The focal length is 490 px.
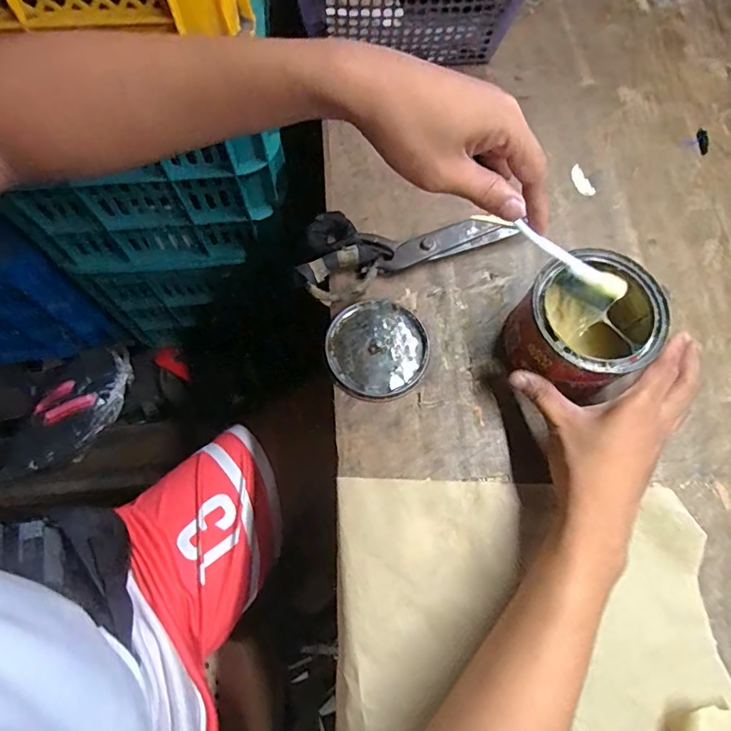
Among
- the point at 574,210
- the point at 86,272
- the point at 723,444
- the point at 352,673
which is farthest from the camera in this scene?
the point at 86,272

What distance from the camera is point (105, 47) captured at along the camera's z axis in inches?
10.74

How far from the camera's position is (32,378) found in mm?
950

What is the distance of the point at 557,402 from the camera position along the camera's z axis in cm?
38.6

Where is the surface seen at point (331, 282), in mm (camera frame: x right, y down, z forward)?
(-33, -80, 474)

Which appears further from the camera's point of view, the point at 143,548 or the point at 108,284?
the point at 108,284

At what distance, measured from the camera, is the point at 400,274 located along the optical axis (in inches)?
18.83

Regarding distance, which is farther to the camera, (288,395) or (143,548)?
(288,395)

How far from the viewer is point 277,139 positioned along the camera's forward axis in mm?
543

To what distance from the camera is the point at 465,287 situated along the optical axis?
1.563 ft

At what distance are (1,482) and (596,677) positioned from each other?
86.8 centimetres

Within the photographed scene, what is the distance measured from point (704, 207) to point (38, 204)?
71.4 cm

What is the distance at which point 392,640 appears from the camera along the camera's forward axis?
370 millimetres

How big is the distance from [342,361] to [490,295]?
0.518 ft

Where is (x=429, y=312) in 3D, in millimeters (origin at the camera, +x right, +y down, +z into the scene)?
(60, -50, 467)

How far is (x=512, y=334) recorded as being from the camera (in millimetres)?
448

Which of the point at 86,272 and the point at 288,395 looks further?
the point at 288,395

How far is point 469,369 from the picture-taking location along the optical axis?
45.0cm

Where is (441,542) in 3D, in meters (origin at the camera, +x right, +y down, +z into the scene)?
(0.061, 0.142, 0.395)

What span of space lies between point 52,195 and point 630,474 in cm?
62.1

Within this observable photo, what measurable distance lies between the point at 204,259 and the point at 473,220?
1.309 ft

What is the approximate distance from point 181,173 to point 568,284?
1.387ft

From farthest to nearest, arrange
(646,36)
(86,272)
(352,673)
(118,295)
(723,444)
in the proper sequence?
(118,295), (86,272), (646,36), (723,444), (352,673)
